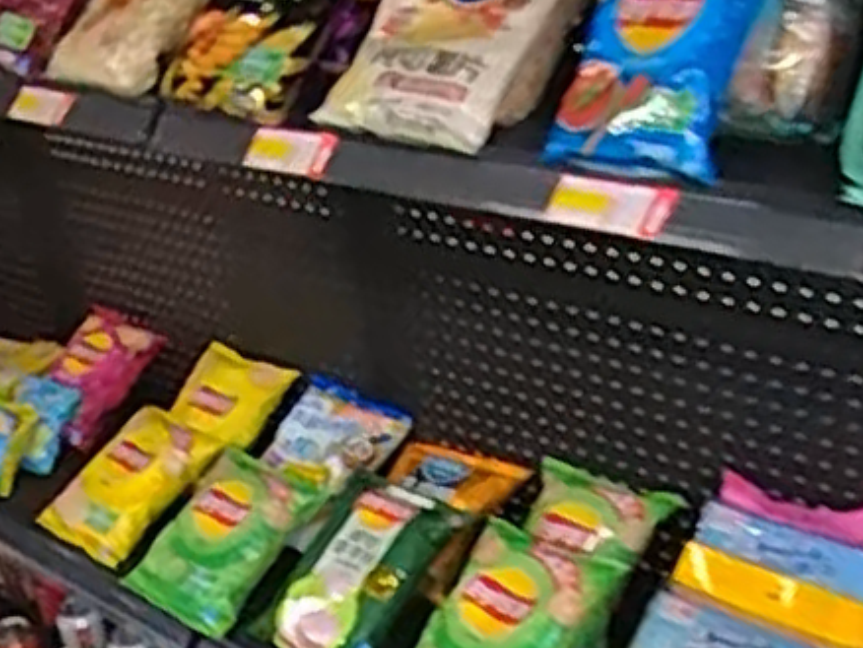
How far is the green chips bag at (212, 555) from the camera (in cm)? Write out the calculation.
Edge pixels: (282, 467), (170, 616)
Real size: about 21.5 cm
Apparent size = sqrt((282 - 170)^2 + (616 - 467)^2) = 186 px
Focal length: about 1290 px
Distance from the camera = focal length * real size / apparent size = 1290 * 21.5 / 186 = 149.1 cm
